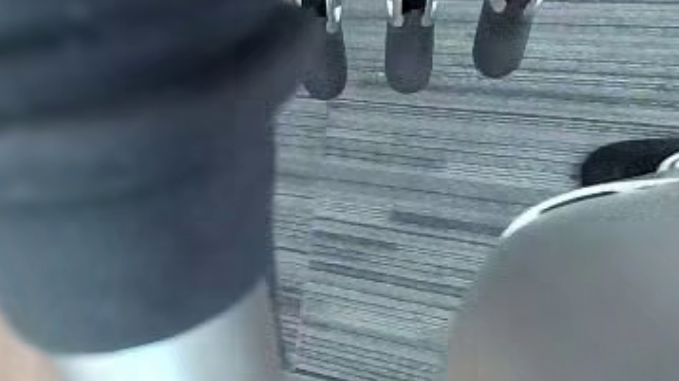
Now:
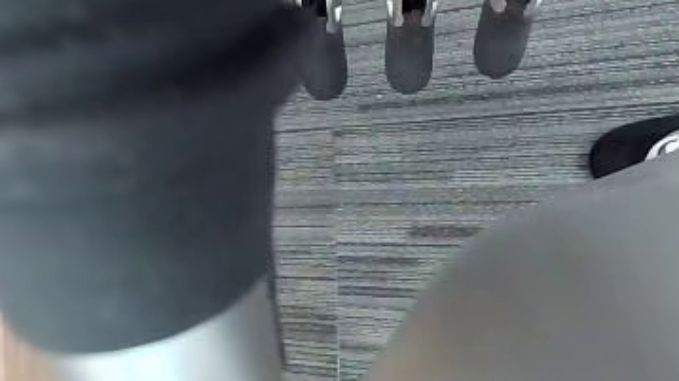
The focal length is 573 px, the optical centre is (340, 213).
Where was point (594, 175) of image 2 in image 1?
[586, 183]
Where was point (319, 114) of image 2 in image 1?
hidden
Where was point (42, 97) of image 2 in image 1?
on the gripper
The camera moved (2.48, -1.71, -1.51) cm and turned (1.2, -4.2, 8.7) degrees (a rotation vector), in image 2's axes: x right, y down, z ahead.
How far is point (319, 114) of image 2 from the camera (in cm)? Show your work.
Same point in image 1: hidden, so can't triangulate
Estimated depth ≈ 68.4 cm
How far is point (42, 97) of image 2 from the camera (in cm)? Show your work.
Same point in image 1: it moves with the camera, so can't triangulate
Estimated depth ≈ 4.2 cm
